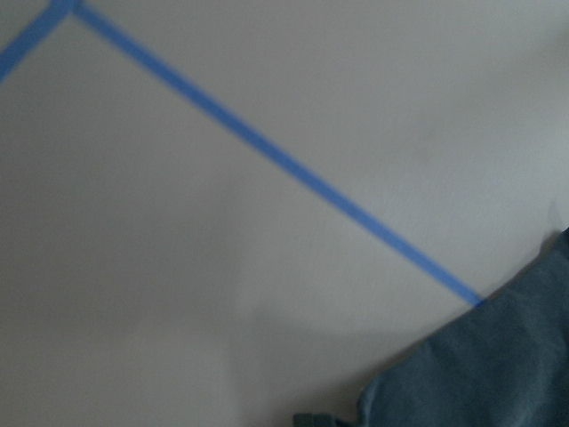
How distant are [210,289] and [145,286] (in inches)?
1.37

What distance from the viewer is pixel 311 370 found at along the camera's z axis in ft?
0.804

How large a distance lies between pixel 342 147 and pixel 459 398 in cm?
18.4

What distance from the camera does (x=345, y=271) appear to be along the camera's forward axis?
0.265 m

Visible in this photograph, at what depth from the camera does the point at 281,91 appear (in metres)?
0.277

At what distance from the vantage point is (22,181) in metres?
0.214

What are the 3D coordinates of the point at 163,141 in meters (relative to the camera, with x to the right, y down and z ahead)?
(-0.071, -0.043, 0.242)

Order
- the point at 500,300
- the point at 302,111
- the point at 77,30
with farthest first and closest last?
1. the point at 500,300
2. the point at 302,111
3. the point at 77,30

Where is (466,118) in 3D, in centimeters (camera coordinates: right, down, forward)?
(14.3, -7.7, 32.6)

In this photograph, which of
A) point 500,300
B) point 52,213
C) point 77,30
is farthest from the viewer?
point 500,300

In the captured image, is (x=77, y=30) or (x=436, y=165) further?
(x=436, y=165)

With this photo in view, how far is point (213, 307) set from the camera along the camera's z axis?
0.233 m

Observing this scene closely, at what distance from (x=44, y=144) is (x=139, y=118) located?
5.2 cm

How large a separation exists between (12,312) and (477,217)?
11.90 inches

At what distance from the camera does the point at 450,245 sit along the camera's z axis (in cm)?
29.6

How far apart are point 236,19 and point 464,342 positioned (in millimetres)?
268

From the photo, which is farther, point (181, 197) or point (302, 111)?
point (302, 111)

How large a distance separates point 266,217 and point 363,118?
0.348 feet

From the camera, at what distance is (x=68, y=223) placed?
21.8 centimetres

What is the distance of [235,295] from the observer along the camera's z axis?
238 millimetres

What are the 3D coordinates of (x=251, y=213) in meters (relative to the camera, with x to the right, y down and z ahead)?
(-0.020, -0.001, 0.250)

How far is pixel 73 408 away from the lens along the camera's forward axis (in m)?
0.203

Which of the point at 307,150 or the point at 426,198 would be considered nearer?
the point at 307,150
